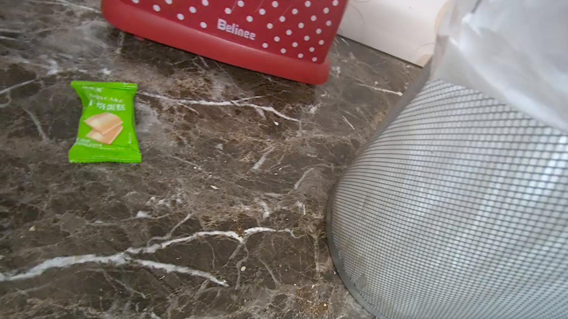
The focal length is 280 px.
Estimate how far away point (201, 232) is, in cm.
27.7
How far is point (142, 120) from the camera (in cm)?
29.8
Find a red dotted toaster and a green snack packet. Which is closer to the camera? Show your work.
Red dotted toaster: at (247, 5), depth ≈ 31.5 cm
Green snack packet: at (108, 135), depth ≈ 26.5 cm
Depths: 26.5 < 31.5
Closer: green snack packet
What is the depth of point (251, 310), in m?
0.267
